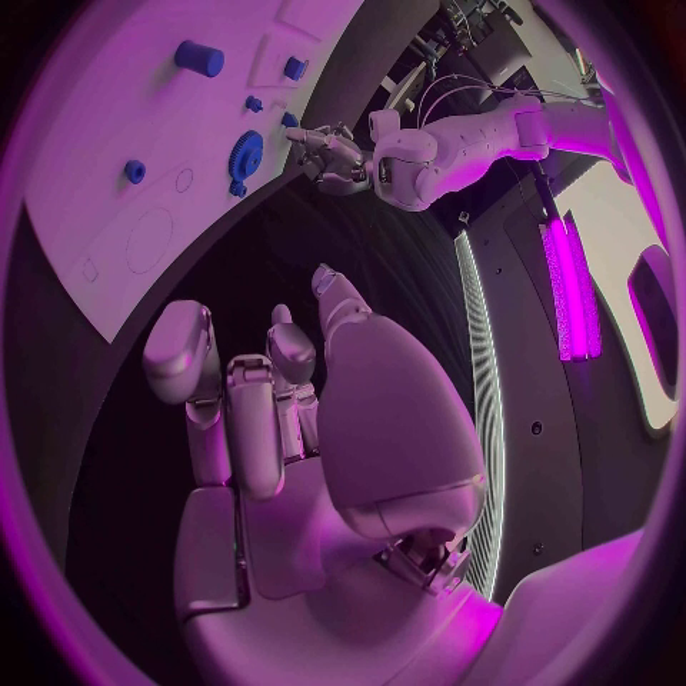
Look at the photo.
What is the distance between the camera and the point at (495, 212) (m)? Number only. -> 1.85
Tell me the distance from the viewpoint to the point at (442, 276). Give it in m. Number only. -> 1.55
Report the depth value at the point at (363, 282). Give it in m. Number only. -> 0.85
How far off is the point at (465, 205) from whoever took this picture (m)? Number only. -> 2.09
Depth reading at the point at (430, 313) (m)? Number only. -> 1.16
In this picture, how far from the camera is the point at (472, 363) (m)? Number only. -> 1.33
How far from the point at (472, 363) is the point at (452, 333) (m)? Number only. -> 0.32
